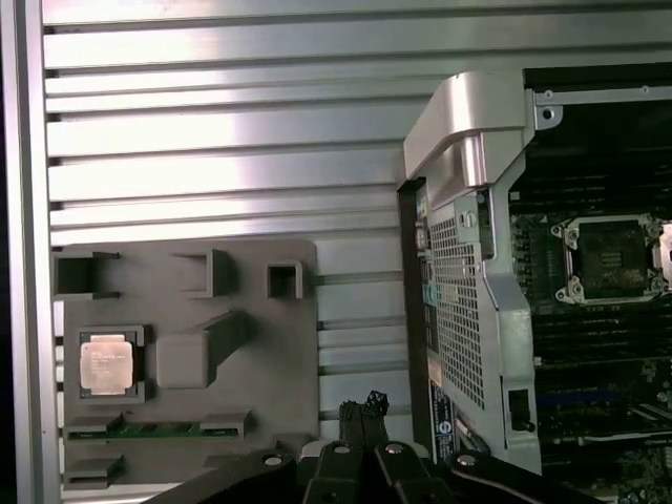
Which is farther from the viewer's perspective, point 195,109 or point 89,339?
point 195,109

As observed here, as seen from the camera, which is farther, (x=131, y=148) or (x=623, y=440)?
(x=131, y=148)

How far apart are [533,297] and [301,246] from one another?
20.3 cm

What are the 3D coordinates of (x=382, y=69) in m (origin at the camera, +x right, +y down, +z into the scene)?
(0.043, -0.170, 0.374)

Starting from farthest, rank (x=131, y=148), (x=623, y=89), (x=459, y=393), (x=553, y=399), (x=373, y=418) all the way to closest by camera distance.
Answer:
(x=131, y=148) → (x=553, y=399) → (x=459, y=393) → (x=623, y=89) → (x=373, y=418)

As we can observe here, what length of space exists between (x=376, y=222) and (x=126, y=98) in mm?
250

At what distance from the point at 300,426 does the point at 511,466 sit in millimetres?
283

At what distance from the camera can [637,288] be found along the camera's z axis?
35.4cm

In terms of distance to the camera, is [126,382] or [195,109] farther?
[195,109]

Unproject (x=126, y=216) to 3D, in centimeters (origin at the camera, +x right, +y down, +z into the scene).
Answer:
(-18.5, -3.6, 36.7)

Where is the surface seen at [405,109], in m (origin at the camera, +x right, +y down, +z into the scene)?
(0.064, -0.133, 0.373)

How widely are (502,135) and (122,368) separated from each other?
33.0 centimetres

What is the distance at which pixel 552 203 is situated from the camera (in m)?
0.354

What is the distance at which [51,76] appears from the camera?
371mm

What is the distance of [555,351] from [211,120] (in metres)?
0.360

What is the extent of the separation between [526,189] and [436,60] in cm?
14.2

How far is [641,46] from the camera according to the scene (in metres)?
0.379

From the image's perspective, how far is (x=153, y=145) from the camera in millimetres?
369

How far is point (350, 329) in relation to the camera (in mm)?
369

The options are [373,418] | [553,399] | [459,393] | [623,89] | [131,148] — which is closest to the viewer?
[373,418]

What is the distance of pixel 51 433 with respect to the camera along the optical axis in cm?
36.0

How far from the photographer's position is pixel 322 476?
0.310 feet

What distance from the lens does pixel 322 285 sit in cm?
37.0
